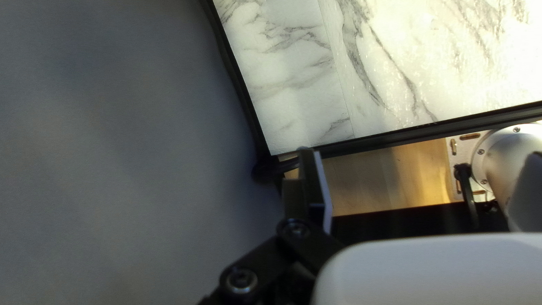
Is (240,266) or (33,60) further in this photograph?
(33,60)

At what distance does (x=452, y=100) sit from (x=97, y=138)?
1.582ft

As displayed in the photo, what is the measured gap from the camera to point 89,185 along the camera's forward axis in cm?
32.5

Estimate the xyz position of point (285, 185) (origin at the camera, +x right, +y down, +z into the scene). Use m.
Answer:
(0.005, 0.013, 0.130)

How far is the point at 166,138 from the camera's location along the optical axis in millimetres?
438

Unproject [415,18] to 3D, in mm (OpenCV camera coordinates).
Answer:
(200, -185, 488)

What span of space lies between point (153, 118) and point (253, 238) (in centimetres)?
28.0

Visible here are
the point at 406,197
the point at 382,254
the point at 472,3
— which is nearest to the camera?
the point at 382,254

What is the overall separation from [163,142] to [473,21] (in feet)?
1.44

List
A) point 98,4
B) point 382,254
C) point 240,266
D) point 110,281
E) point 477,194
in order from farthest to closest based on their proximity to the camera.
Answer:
1. point 477,194
2. point 98,4
3. point 110,281
4. point 240,266
5. point 382,254

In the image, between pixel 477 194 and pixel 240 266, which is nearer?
pixel 240 266

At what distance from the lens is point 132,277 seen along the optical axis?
350 mm

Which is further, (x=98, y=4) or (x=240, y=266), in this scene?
(x=98, y=4)

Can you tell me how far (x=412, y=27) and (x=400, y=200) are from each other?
0.30 m

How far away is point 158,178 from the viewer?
412mm

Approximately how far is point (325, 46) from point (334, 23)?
34mm

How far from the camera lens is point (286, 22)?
53.5cm

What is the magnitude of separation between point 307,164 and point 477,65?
1.561 ft

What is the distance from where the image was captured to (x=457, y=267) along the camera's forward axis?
7.0 centimetres

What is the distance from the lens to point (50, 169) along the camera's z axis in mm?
294

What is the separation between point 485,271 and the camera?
0.07 metres

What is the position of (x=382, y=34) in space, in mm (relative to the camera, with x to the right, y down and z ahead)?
(161, -170, 507)

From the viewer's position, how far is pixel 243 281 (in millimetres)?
89
